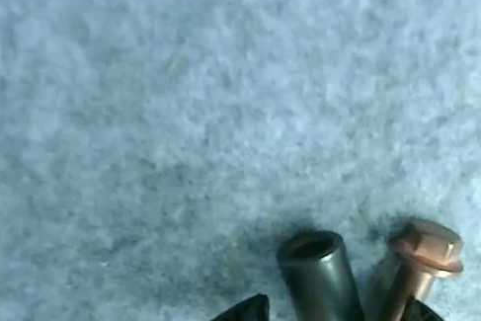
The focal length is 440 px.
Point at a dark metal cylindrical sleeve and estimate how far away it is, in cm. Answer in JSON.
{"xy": [312, 260], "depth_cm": 10.7}
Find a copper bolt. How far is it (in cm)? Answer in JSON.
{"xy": [428, 248], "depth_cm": 11.5}
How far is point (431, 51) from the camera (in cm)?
11.2
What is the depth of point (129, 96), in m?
0.104
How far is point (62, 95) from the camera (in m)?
0.101
